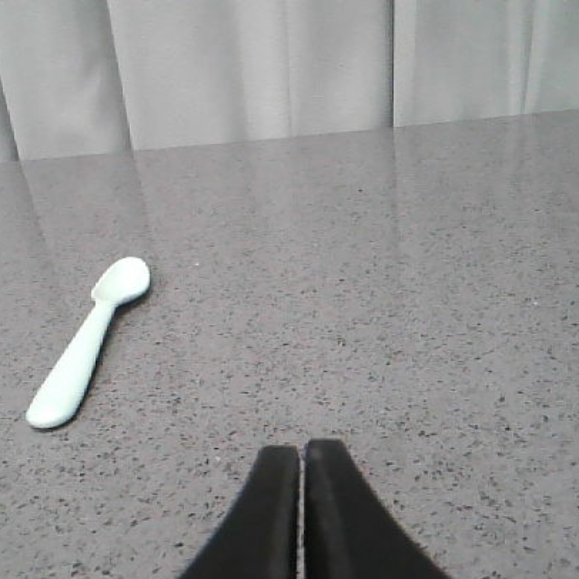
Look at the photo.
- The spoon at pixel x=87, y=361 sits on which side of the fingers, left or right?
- Left, as far as I can tell.
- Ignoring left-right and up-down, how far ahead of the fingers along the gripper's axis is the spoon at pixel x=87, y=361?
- About 21.3 cm along the axis.
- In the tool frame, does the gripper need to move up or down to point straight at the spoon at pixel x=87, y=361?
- Go down.
